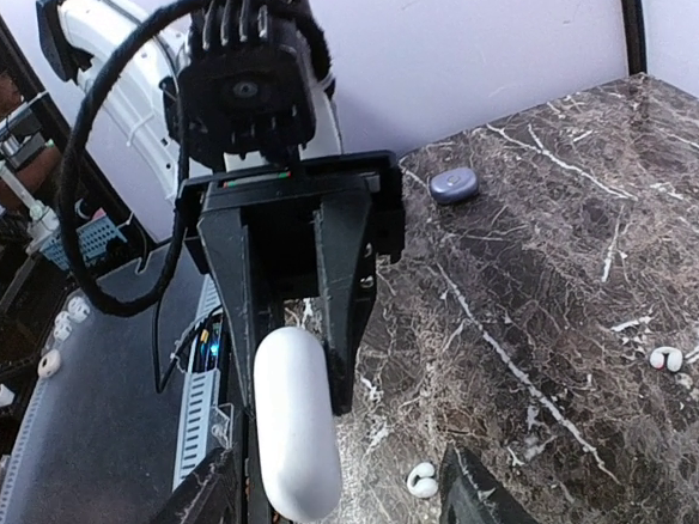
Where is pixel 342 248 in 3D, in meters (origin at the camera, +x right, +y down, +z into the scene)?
(-0.002, -0.005, 0.148)

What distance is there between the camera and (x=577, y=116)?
1.764ft

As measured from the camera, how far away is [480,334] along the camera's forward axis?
0.349 meters

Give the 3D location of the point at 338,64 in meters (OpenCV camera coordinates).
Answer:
(-0.016, -0.301, 0.574)

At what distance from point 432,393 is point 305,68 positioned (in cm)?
28.4

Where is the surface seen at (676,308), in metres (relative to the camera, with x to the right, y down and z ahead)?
(0.287, 0.040, 0.279)

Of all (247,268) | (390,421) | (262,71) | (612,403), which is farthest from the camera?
(390,421)

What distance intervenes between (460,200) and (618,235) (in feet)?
0.645

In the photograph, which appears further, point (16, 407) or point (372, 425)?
point (16, 407)

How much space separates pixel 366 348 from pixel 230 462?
0.983 feet

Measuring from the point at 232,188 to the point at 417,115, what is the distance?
54.6 cm

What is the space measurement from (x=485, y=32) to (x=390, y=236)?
0.553m

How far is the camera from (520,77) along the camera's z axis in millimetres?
620

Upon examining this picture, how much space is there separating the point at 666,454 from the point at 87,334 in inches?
30.46

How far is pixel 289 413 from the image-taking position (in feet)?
0.375

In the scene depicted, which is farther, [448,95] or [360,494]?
[448,95]

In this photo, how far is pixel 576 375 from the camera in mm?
284

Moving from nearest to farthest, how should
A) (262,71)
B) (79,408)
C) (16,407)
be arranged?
(262,71) < (79,408) < (16,407)

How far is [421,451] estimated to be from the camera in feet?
0.957

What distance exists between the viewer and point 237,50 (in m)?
0.096

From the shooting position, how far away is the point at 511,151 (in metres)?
0.531

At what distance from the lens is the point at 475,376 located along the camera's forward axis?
0.322m
